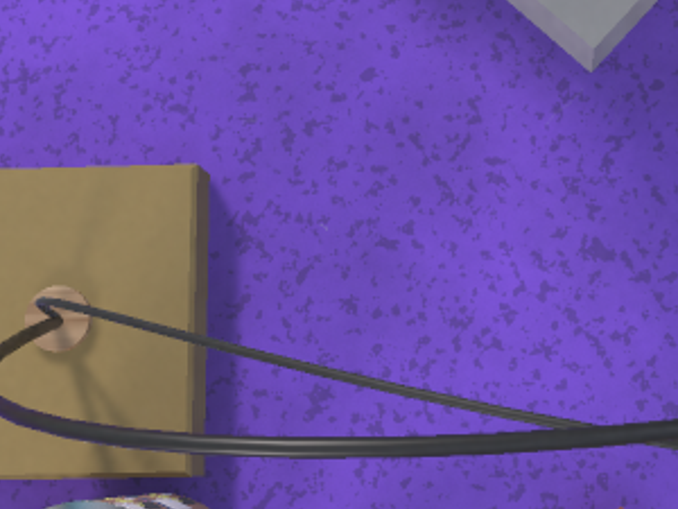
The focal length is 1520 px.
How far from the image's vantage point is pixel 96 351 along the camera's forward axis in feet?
2.035

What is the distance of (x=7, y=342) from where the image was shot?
0.556 metres

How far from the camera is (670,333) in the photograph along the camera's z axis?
0.617 meters

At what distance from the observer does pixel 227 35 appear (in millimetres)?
659

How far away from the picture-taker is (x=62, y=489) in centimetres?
64.2

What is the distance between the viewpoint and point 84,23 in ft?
2.192
